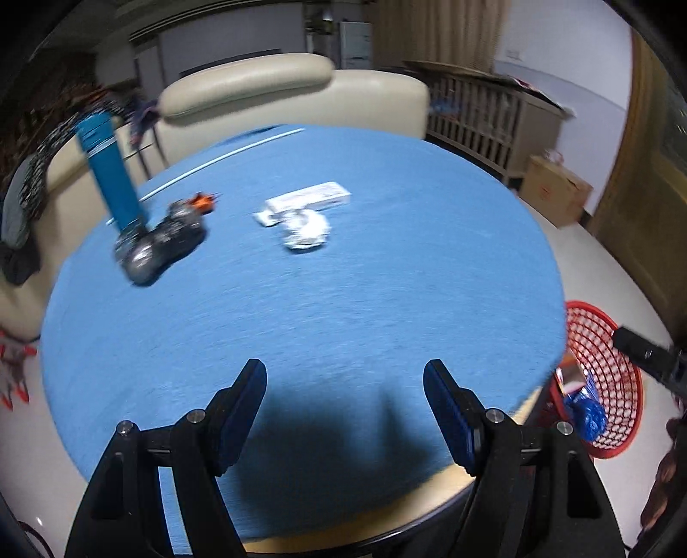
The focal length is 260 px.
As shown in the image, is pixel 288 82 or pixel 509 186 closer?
pixel 288 82

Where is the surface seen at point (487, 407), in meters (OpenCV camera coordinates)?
(0.117, 0.091, 0.177)

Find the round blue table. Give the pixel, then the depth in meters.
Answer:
[326, 326], 0.233 meters

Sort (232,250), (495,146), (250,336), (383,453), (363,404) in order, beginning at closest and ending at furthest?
(383,453), (363,404), (250,336), (232,250), (495,146)

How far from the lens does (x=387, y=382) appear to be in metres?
0.198

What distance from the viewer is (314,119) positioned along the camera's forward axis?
0.680m

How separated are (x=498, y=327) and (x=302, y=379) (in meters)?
0.190

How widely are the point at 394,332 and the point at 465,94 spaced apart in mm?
2229

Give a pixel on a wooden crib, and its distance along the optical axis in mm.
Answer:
(494, 116), 1331 mm

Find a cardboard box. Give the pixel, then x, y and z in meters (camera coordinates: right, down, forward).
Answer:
(556,191), at (1.499, -0.728, 1.289)

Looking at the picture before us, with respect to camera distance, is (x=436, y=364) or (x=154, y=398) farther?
(x=154, y=398)

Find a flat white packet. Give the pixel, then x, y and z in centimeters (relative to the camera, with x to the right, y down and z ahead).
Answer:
(307, 201), at (-4.9, -12.9, 34.4)

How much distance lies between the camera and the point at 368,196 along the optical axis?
0.382 m

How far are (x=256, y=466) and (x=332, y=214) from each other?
0.310 metres

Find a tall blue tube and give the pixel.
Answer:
(110, 165)

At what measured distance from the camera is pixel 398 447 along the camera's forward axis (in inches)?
6.45

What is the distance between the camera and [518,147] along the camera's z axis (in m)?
1.305

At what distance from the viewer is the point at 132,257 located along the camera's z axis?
0.825ft

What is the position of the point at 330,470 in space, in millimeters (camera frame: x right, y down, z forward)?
(-9, 121, 154)

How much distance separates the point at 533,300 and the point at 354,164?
0.401m

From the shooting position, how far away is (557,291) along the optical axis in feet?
0.838

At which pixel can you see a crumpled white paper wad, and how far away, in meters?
(306, 230), 0.279 meters

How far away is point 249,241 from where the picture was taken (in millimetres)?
320
